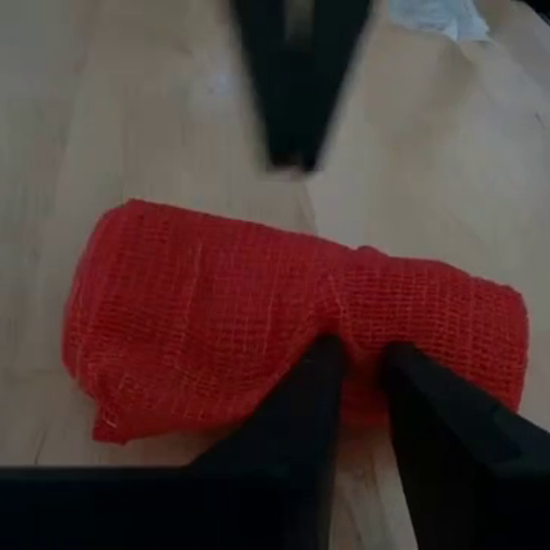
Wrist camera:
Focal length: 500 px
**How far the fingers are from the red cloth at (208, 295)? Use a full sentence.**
Measured at the fingertips, my distance to the red cloth is 38 mm.

